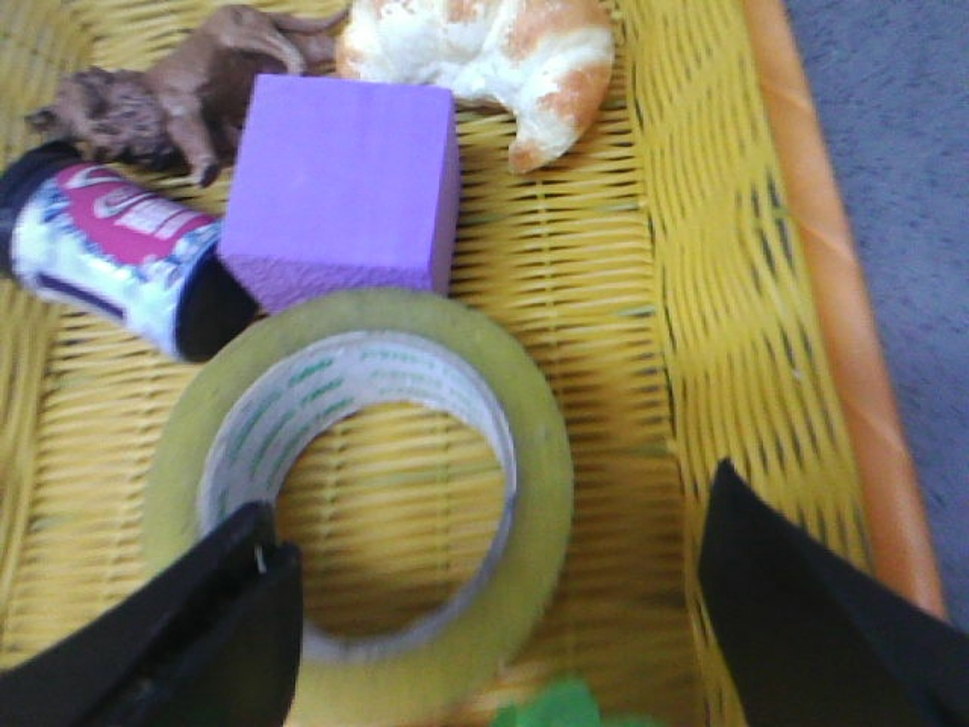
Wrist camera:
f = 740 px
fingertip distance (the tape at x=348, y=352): 11.4 centimeters.
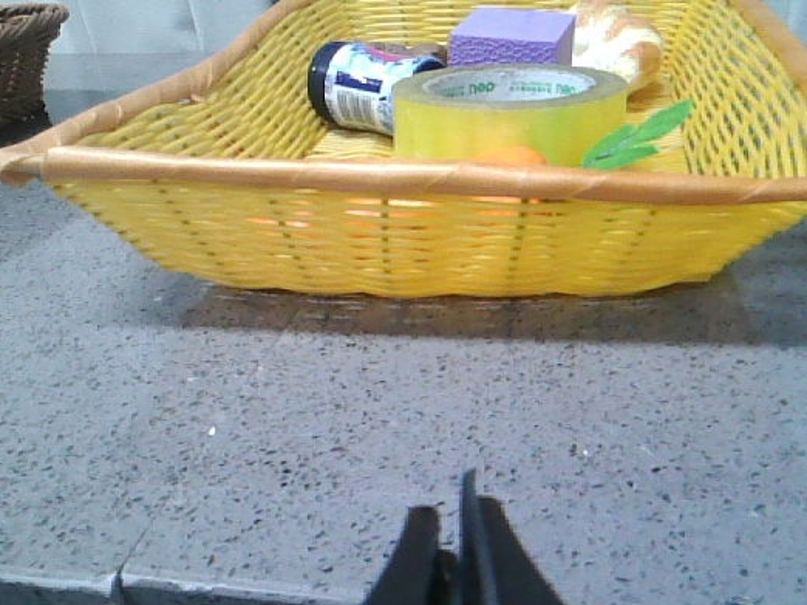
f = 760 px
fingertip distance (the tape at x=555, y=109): 25.4 centimeters.
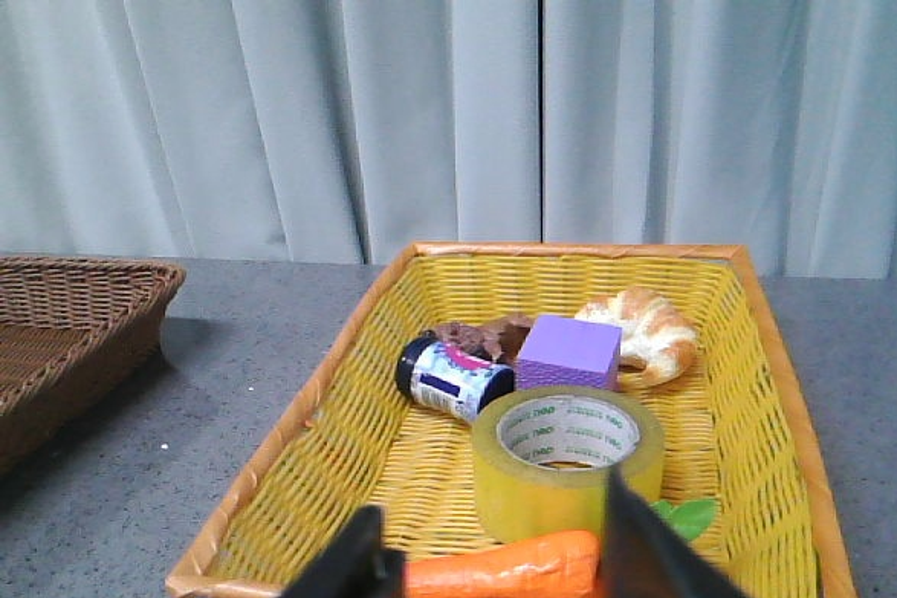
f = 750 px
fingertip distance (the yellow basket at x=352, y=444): 37.5 centimeters.
